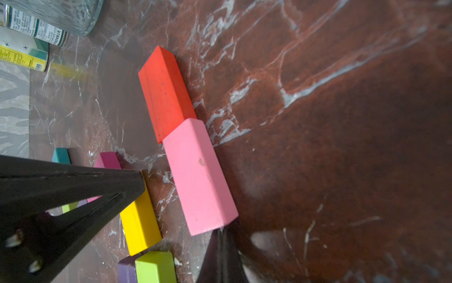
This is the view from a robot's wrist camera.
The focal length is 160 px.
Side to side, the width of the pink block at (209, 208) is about three centimetres.
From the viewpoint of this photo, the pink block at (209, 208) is nine centimetres away.
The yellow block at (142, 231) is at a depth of twelve centimetres.
